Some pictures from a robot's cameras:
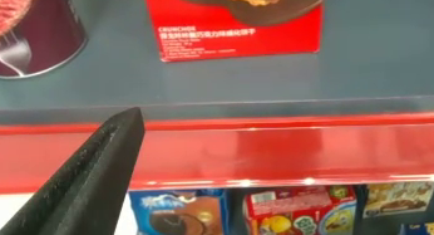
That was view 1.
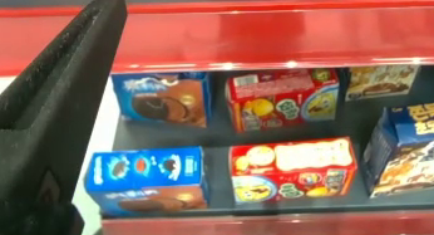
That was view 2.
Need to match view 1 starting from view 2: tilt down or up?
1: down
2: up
2
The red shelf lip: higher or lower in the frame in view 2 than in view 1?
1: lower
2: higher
2
